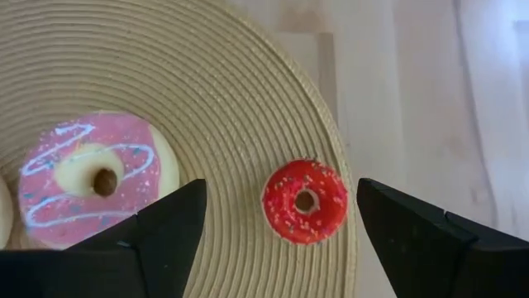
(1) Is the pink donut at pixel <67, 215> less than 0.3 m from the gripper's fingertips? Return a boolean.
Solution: true
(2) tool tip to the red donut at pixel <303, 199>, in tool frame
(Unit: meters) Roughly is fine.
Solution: right: 0.01, then down: 0.03, then forward: 0.04
